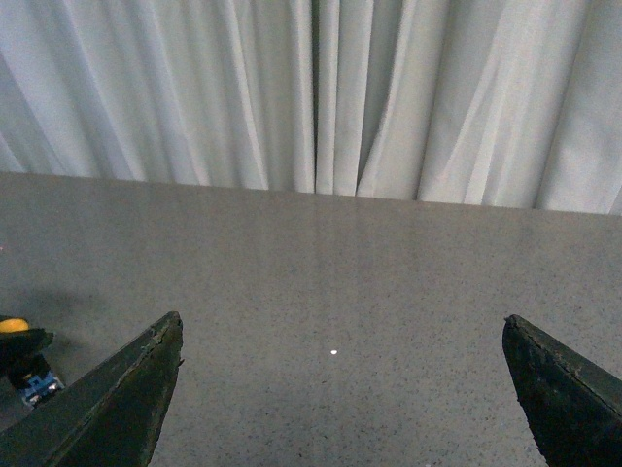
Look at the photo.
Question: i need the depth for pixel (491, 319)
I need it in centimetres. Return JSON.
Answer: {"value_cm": 41.7}

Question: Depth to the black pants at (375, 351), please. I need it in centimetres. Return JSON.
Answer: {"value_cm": null}

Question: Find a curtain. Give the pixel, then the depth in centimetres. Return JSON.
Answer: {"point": [311, 98], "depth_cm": 59.0}

